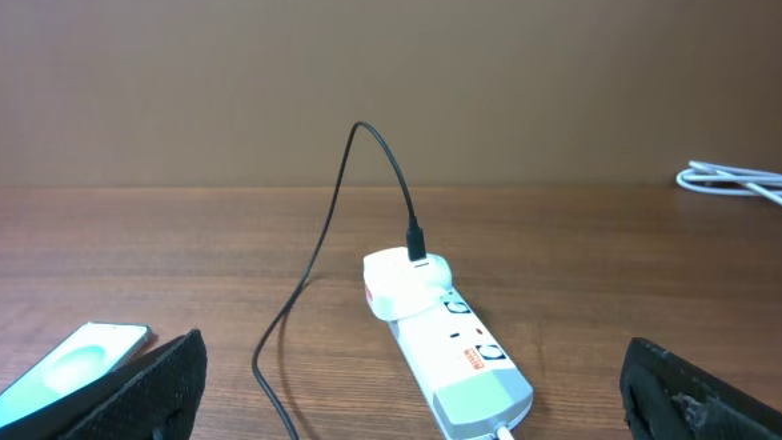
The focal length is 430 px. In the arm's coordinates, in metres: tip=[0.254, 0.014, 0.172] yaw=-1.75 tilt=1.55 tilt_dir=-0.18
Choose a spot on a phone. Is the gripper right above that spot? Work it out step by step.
Phone: pixel (103, 344)
Where the gripper would land: below the picture
Offset right in the picture ~ -0.264 m
Offset up in the picture ~ 0.196 m
Picture right, in the arm's axes = (cos(yaw), sin(yaw)) = (cos(-1.75), sin(-1.75)) = (-0.178, -0.984)
Picture up, in the arm's axes = (-sin(yaw), cos(yaw)) = (0.984, -0.178)
Move = offset right * picture right + offset up * picture up = -0.264 * (-0.178, -0.984) + 0.196 * (0.984, -0.178) = (0.240, 0.225) m
Goal = tip + move = (0.254, 0.014) + (0.240, 0.225) = (0.494, 0.239) m
Length of the move = sqrt(0.240**2 + 0.225**2) = 0.329 m
Lined up (within 0.02 m)? 0.329 >= 0.02, so no
